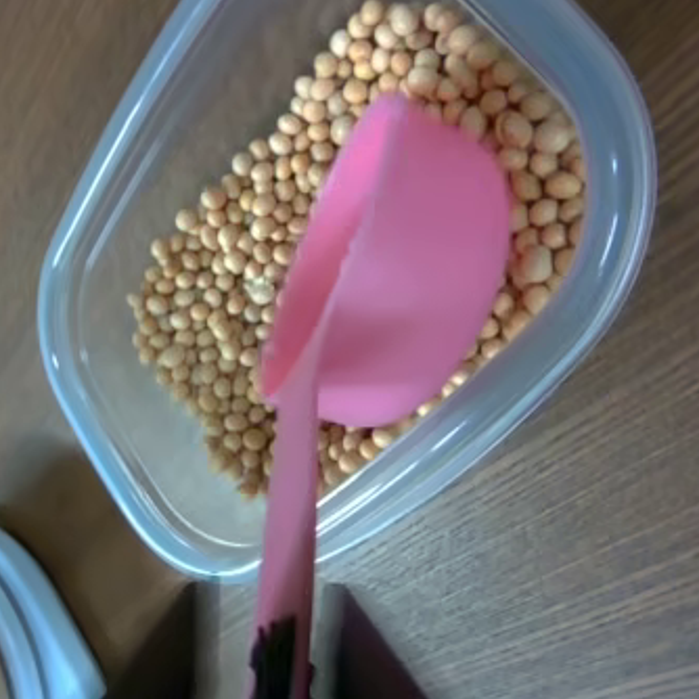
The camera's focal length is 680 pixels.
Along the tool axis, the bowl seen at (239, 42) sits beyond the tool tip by 0.11 m.
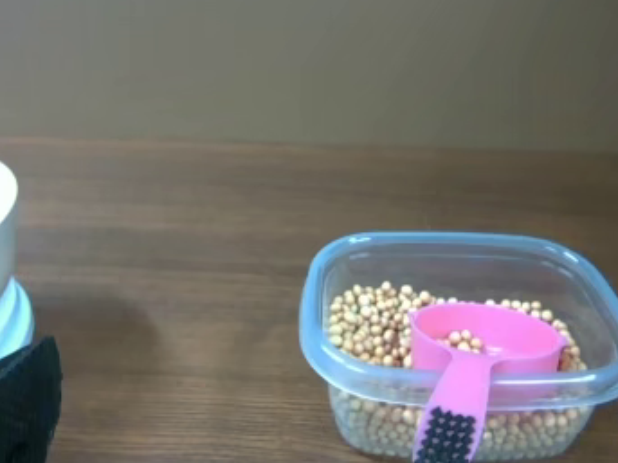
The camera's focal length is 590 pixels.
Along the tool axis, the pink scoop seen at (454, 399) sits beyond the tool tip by 0.09 m.
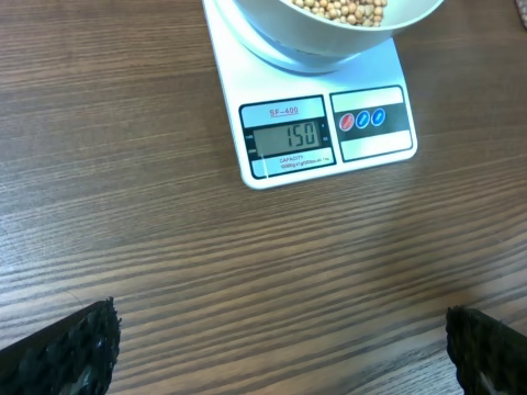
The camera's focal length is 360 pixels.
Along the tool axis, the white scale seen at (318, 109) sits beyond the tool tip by 0.21 m.
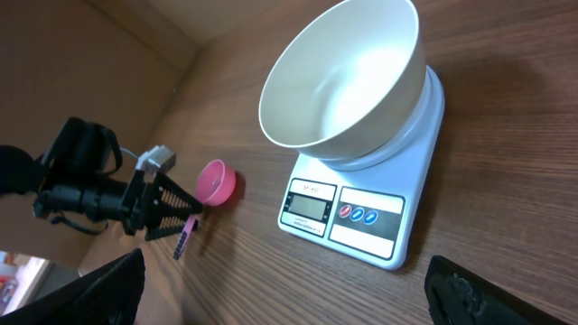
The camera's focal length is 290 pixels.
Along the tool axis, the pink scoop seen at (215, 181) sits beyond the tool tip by 0.35 m.
